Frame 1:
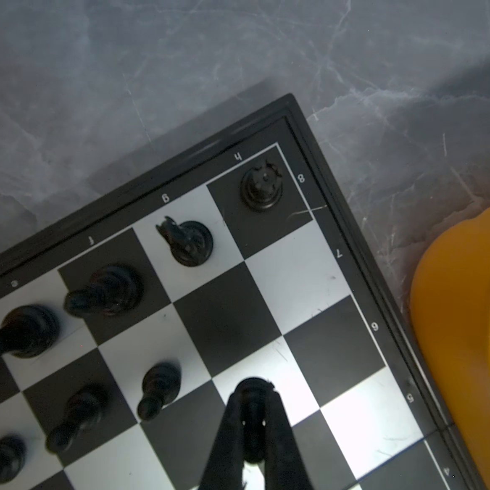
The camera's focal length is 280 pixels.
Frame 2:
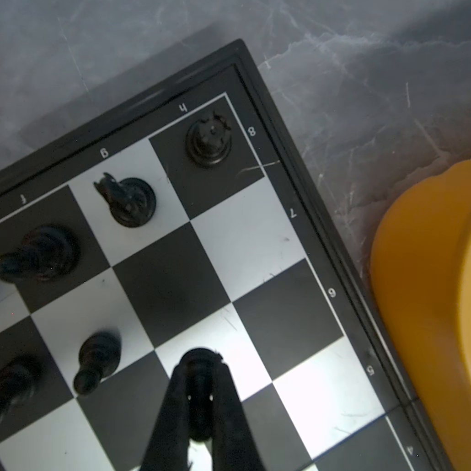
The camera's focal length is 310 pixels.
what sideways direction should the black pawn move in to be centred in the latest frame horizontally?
right
